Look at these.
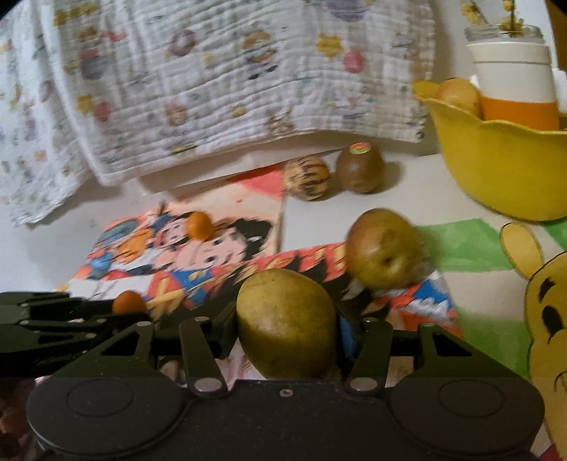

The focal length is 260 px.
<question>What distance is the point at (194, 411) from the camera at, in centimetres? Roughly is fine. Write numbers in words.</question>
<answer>five centimetres</answer>
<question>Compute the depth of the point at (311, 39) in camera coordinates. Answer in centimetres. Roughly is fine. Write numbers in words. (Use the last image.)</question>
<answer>twenty-one centimetres</answer>
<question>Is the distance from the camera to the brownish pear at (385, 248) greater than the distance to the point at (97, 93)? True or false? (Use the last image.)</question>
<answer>false</answer>
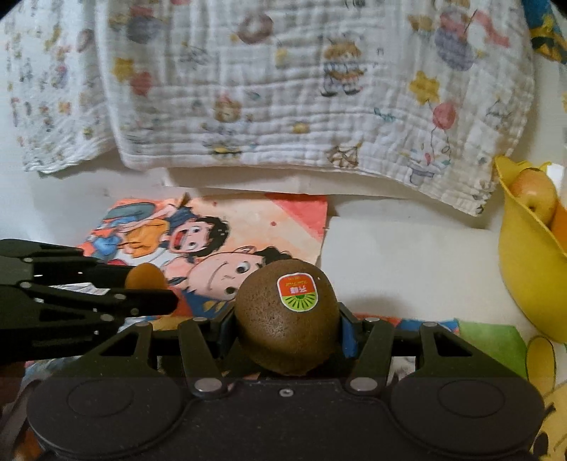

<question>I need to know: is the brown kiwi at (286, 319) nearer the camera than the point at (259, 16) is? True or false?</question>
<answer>true</answer>
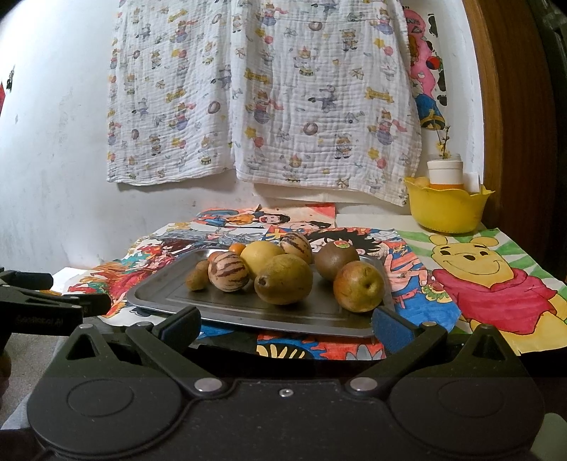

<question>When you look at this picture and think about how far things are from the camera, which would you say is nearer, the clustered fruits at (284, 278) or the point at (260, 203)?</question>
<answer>the clustered fruits at (284, 278)</answer>
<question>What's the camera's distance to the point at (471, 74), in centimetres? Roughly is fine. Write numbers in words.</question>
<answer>forty-five centimetres</answer>
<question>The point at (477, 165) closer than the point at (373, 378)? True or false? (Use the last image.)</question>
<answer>false</answer>
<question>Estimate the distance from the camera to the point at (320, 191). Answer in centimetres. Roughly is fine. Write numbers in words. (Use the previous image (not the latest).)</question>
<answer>twenty-nine centimetres</answer>
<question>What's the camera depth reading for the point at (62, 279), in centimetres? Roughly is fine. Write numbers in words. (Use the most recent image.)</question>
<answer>eighty-six centimetres</answer>
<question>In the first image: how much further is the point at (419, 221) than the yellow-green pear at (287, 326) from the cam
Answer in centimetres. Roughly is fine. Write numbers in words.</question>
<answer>eleven centimetres</answer>
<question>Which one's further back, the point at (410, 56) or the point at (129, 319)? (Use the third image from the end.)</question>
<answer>the point at (410, 56)</answer>
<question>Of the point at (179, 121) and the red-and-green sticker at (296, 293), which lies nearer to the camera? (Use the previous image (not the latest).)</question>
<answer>the red-and-green sticker at (296, 293)</answer>
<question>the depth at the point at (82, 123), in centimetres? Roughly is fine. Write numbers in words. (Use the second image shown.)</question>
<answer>twenty-eight centimetres</answer>
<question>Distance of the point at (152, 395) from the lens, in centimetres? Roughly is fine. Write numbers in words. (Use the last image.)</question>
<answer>five centimetres</answer>
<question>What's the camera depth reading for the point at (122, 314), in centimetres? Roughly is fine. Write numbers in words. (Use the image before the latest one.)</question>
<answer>thirteen centimetres</answer>
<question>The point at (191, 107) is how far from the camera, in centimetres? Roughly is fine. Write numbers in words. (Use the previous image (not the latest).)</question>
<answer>twenty-four centimetres</answer>
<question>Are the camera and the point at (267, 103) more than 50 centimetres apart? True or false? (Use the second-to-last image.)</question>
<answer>false</answer>
